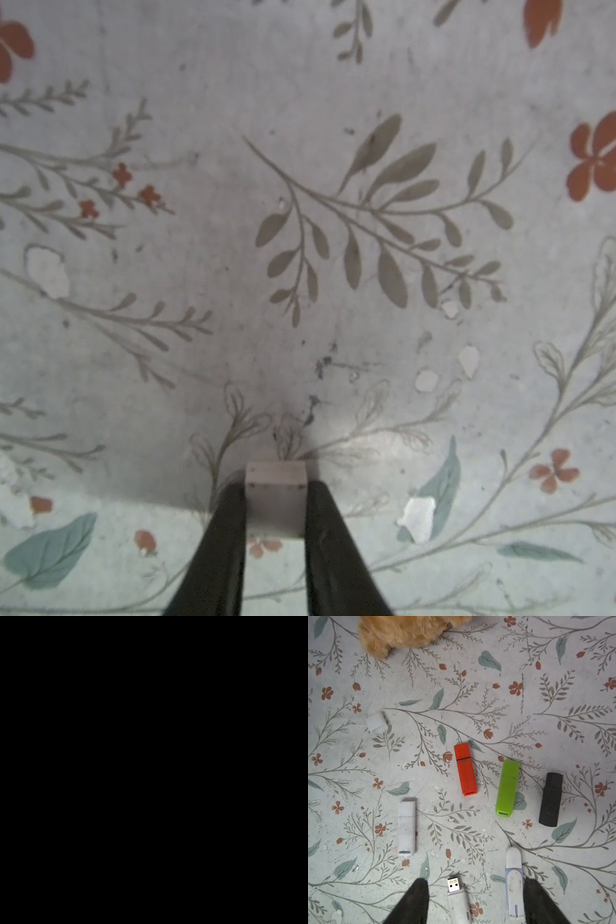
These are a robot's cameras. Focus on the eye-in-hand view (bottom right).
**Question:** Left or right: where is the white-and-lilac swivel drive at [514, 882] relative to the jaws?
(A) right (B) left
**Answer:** (A) right

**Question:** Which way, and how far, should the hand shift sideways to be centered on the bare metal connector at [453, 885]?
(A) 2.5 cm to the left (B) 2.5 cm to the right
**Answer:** (A) 2.5 cm to the left

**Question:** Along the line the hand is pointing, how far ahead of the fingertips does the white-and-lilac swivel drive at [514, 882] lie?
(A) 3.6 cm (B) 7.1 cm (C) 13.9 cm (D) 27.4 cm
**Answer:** (B) 7.1 cm

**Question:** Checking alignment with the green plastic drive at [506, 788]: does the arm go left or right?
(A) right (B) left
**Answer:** (A) right

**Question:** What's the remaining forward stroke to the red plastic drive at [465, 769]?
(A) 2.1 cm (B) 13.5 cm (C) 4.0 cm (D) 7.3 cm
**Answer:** (B) 13.5 cm

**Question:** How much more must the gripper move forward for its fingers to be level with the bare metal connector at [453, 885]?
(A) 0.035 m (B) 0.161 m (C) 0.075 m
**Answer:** (C) 0.075 m

